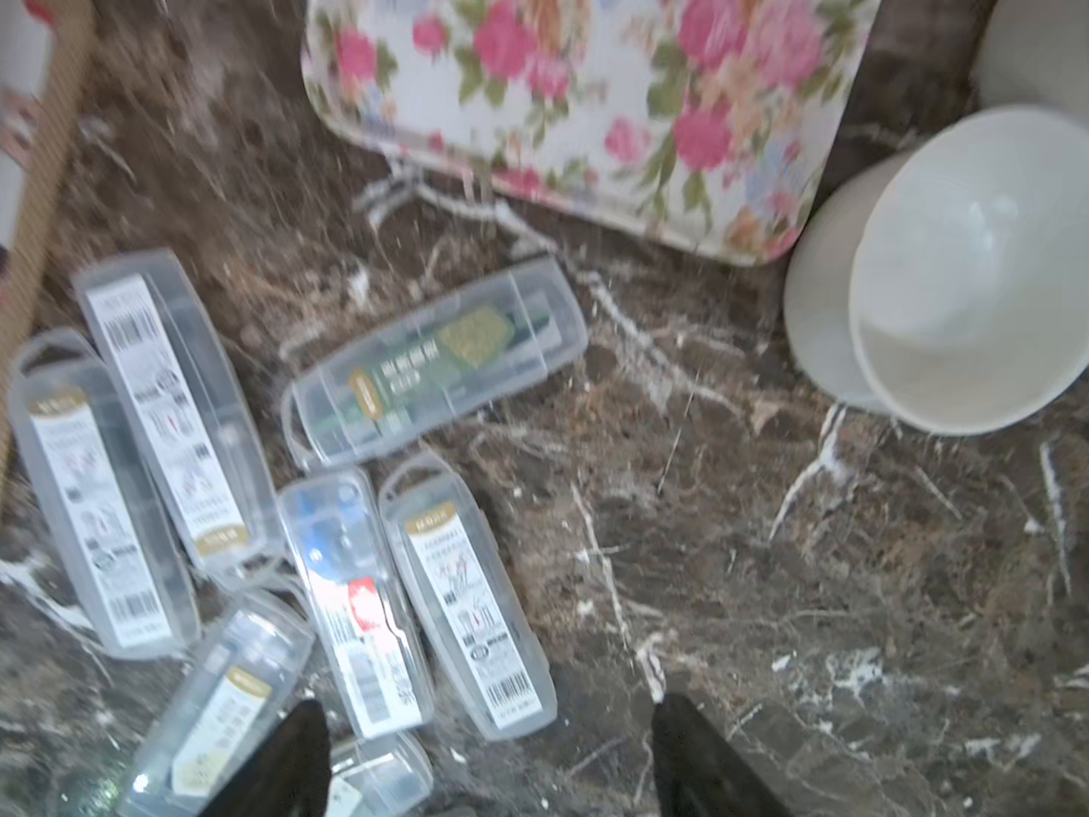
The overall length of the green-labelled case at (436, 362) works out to 0.144 m.
